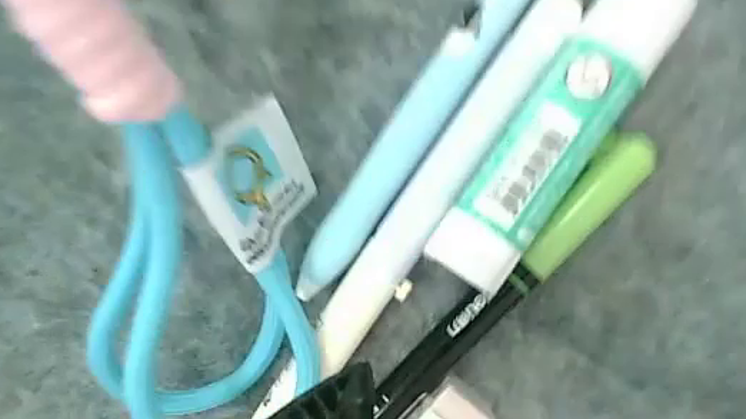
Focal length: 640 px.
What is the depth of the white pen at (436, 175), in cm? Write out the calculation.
Actual size: about 1.1 cm
Edge pixels: (422, 165), (460, 191)
Size in the image = sqrt((460 - 422)^2 + (191 - 165)^2) = 46 px
Depth = focal length * actual size / size in the image = 640 * 1.1 / 46 = 15.3 cm
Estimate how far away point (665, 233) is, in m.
0.16
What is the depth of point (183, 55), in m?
0.15
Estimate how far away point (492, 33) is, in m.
0.15
